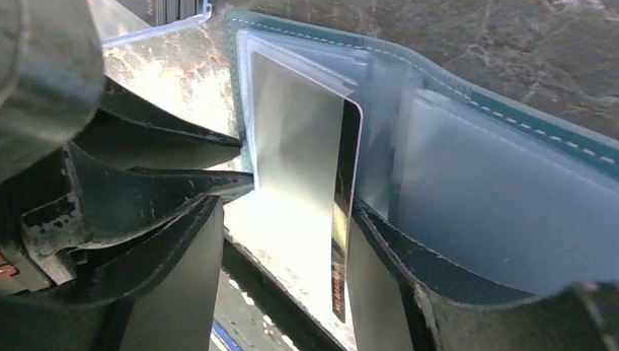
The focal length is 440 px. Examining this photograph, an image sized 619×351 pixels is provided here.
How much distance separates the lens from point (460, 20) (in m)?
0.11

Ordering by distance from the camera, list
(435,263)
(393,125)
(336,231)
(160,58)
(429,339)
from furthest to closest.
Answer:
(160,58)
(336,231)
(393,125)
(435,263)
(429,339)

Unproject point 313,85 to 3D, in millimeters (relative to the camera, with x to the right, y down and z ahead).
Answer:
(1, -28, 134)

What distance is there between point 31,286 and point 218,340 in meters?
0.23

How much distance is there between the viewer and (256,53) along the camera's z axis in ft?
0.49

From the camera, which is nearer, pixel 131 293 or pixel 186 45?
pixel 131 293

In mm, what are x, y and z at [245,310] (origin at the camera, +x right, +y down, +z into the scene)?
(-37, 78, 254)

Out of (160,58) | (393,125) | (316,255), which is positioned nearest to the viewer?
(393,125)

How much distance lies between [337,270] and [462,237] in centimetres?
6.0

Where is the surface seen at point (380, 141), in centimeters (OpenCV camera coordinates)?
(2.1, -1.0, 13.3)

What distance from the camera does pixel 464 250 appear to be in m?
0.13

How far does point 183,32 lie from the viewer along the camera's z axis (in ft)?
0.62

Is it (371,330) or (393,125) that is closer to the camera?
(371,330)

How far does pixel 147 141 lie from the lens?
0.454 ft

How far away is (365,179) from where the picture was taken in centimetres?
14.2

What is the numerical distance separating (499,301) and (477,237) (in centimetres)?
5.8

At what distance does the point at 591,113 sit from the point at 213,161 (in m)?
0.13

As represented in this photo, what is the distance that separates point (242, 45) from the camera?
156mm

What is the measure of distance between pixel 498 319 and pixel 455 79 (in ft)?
0.26

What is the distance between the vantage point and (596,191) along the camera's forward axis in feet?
0.32

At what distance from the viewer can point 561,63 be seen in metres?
0.10

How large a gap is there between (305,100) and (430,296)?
86mm
